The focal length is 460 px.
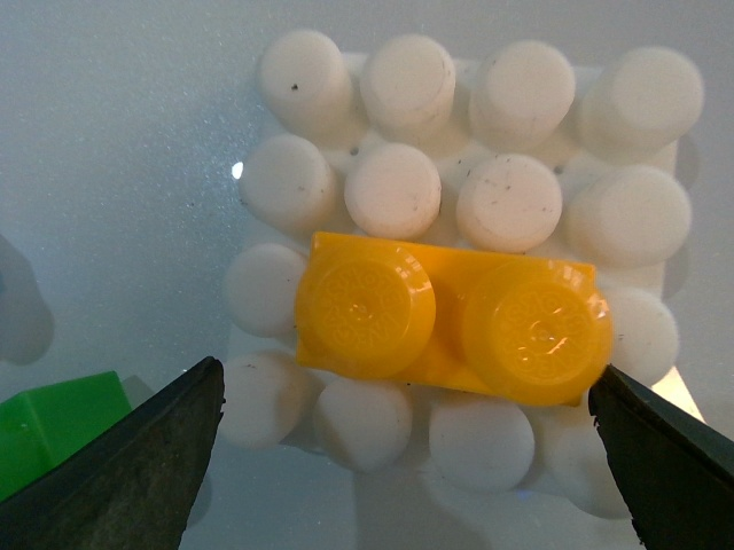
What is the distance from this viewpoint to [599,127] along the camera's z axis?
0.122 meters

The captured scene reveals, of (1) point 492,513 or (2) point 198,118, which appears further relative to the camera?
(2) point 198,118

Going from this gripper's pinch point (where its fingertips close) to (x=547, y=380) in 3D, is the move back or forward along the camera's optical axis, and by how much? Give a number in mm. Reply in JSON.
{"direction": "back", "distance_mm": 22}

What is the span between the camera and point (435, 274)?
0.096 metres

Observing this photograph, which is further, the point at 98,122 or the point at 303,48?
the point at 98,122

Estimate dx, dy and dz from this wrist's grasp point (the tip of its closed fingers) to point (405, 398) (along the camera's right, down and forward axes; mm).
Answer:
(2, 10, 22)

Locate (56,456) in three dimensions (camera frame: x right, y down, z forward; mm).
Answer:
(-80, 46, 118)

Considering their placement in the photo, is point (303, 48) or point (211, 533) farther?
point (211, 533)

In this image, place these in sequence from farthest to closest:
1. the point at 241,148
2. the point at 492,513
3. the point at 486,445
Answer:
the point at 241,148
the point at 492,513
the point at 486,445

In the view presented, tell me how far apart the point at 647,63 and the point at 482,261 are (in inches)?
2.86

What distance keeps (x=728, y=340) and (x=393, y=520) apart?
0.115 metres

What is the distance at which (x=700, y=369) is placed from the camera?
0.442 ft

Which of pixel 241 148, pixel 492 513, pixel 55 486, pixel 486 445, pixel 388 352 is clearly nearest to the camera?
pixel 55 486

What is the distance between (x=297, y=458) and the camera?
0.149m

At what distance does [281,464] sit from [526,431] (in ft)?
0.263

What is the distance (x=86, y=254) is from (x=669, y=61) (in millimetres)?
192

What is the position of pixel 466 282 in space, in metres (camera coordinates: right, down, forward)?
(0.021, 0.000, 0.095)

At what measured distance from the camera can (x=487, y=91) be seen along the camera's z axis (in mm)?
122

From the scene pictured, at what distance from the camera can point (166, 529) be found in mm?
79

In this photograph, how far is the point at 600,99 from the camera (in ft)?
0.392

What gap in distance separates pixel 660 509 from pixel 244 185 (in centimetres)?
12.1

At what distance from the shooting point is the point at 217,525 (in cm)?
15.1

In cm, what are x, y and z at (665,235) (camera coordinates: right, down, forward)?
(7.2, -1.1, 10.9)

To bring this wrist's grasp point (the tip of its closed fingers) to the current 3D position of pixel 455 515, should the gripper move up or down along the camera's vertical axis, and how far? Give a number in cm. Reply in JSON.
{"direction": "down", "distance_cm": 5.1}

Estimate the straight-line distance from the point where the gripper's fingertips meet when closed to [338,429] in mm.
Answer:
32

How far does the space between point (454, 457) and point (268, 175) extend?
0.091 metres

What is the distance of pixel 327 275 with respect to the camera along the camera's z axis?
0.085m
